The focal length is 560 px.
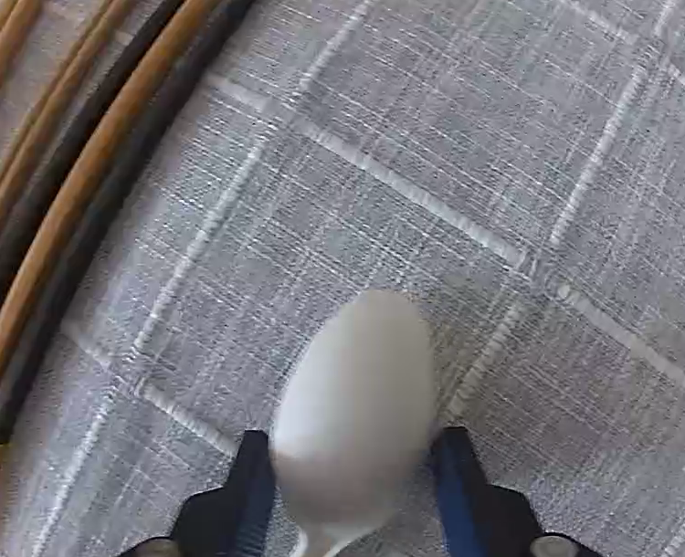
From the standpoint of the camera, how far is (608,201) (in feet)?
0.408

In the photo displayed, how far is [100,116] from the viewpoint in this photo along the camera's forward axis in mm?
135

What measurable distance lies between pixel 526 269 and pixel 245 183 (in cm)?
6.8

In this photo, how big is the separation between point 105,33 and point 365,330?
0.361 feet

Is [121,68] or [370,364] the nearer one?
[370,364]

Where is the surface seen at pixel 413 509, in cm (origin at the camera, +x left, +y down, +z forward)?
(-1.6, 5.2, 11.9)

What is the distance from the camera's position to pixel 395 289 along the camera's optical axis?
4.94 inches

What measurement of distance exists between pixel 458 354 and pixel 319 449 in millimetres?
39

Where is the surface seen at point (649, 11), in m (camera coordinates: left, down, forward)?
(-0.086, -0.077, 0.129)

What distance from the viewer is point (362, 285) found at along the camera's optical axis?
12.6 centimetres

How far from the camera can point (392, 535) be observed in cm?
11.9

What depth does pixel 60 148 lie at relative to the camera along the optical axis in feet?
0.441

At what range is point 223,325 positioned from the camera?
5.02 inches

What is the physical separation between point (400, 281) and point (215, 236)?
45 mm

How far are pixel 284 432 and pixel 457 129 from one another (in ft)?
0.261

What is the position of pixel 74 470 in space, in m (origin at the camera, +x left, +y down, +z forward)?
(0.069, 0.048, 0.126)

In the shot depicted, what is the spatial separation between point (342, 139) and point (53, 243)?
0.077 metres

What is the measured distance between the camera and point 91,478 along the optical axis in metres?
0.126

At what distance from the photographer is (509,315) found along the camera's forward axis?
0.123m

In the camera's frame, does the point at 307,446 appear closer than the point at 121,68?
Yes
